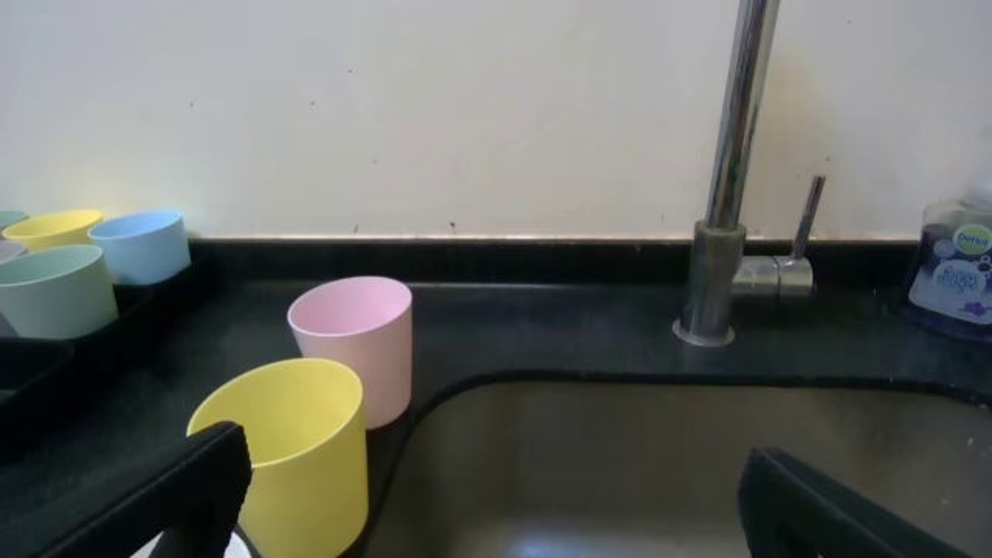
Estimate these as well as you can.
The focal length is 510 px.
[request] Could the gripper sweep through the whole right half of the photo and hit the soap bottle @ (954, 267)?
[reply] Yes.
[request] Camera's-eye view: which sideways move, left or right, would carry the gripper clear of the soap bottle @ (954, 267)?
[reply] Left.
[request] If this photo were mirrored left to right, would the faucet @ (727, 185) end up on the right half?
[reply] No.
[request] In a 180-degree rotated copy of this photo, is the gripper to the left of the pink cup @ (352, 344)?
[reply] Yes.
[request] On the horizontal interval spanning the centers of the faucet @ (727, 185) and the pink cup @ (352, 344), which end, right or left, is the pink cup @ (352, 344) at?
[reply] Left.
